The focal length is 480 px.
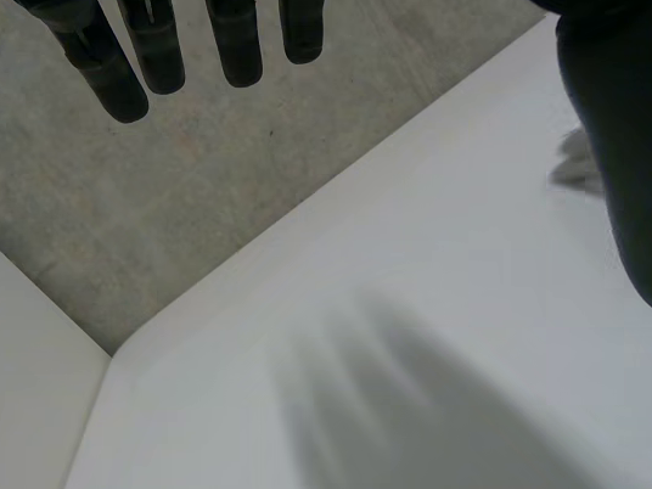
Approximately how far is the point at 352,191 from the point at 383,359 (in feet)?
1.02

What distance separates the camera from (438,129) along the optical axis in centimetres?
55.8

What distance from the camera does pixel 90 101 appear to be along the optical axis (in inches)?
22.26

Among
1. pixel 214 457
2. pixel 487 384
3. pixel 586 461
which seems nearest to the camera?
pixel 586 461

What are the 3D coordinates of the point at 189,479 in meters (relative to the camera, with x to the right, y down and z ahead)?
(-0.088, 0.152, 0.307)

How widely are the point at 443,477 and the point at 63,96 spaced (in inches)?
22.73

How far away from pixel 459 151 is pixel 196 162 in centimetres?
33.4

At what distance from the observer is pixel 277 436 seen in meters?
0.29

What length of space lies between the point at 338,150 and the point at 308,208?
4.04 inches

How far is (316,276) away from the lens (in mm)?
433

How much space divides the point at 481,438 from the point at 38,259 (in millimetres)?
588

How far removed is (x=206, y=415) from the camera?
0.36 m

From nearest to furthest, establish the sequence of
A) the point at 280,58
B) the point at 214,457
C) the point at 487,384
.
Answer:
the point at 487,384, the point at 214,457, the point at 280,58

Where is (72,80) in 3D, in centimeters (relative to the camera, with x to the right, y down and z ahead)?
(-30.3, -19.6, 55.4)

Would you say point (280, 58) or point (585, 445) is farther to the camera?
point (280, 58)

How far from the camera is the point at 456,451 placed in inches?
8.08

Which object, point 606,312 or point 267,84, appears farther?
point 267,84

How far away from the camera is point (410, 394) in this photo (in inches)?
9.81

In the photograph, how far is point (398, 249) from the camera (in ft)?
1.25

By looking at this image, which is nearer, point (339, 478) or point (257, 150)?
point (339, 478)

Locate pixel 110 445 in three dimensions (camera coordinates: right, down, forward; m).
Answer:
(-0.191, 0.178, 0.418)

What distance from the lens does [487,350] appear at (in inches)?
9.48

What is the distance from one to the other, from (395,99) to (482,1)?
7.07 inches
